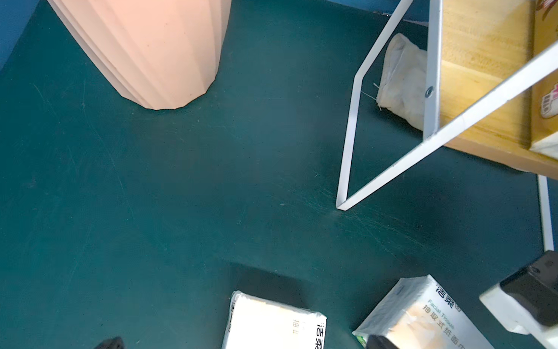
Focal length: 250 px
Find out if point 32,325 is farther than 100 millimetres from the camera yes
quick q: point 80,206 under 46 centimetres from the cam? yes
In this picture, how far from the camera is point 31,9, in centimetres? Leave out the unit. 31.3
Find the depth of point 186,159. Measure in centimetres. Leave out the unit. 29.9
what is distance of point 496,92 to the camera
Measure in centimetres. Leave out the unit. 14.8
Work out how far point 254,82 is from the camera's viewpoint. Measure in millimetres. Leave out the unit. 355
